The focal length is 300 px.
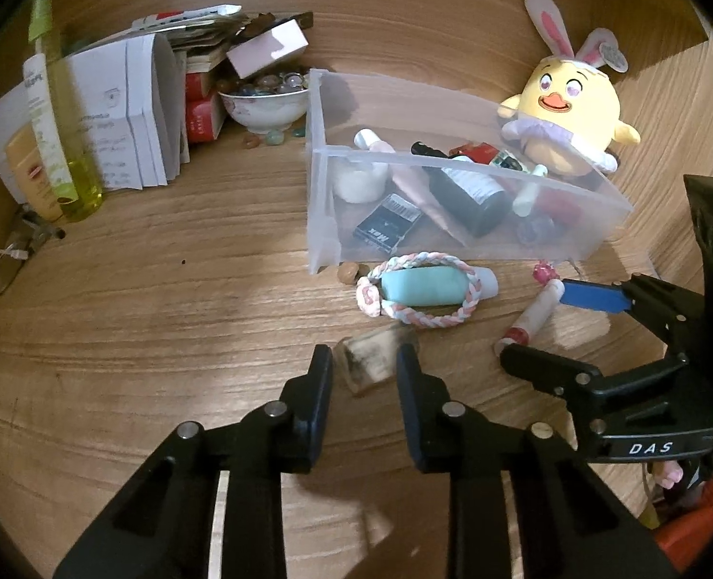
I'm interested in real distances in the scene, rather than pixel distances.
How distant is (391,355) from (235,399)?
75 mm

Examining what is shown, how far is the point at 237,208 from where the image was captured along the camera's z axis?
193 millimetres

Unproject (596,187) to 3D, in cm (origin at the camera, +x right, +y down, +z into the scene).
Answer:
(22.1, -9.2, 19.1)

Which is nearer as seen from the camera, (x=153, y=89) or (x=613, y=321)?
(x=153, y=89)

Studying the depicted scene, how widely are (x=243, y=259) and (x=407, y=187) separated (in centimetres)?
10.4

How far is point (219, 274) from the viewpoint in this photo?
0.519 feet

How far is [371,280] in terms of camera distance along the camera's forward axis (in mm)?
157

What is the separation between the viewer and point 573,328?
16.7 cm

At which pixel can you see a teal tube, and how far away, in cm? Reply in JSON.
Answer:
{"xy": [428, 286], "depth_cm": 15.7}

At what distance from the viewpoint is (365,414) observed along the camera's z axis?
0.407 ft

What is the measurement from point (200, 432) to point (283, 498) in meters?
0.056

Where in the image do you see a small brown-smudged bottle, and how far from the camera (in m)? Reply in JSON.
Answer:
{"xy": [371, 363], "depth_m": 0.131}

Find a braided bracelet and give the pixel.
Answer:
[442, 317]

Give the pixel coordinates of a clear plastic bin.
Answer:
(318,171)

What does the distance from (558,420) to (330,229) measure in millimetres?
167

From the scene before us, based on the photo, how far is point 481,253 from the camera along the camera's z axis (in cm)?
18.5

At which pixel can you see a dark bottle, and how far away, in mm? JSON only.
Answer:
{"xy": [466, 191], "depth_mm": 134}

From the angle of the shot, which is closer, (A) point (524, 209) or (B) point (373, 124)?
(A) point (524, 209)

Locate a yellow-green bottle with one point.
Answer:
(64, 133)

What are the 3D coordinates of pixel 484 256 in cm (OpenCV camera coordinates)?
(8.8, -2.2, 18.8)

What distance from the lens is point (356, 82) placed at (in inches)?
8.13

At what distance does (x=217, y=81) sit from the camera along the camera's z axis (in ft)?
0.673

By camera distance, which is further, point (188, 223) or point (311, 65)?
point (311, 65)
